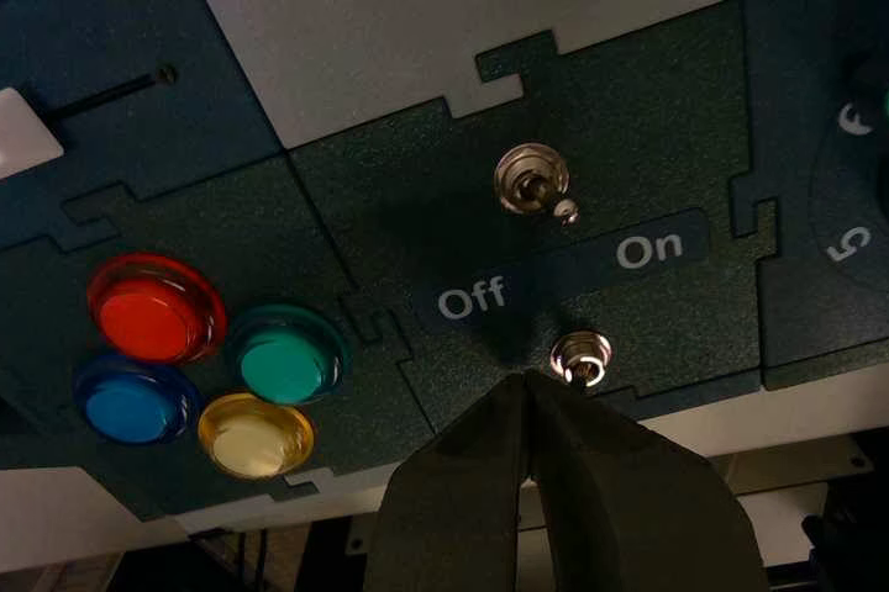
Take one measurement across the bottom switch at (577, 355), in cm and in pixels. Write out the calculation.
Actual size ≈ 1.6 cm
Endpoints: (553, 348), (608, 366)
Apparent size = √((608 - 553)² + (366 - 348)²) = 58 px
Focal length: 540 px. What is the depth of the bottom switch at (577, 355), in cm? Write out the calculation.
Distance from the camera = focal length × actual size / apparent size = 540 × 1.6 / 58 = 14.9 cm
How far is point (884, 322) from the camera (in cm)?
14.8
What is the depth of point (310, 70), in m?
0.109
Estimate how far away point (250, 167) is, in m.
0.118
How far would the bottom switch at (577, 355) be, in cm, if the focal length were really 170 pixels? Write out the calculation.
Distance from the camera = focal length × actual size / apparent size = 170 × 1.6 / 58 = 4.7 cm
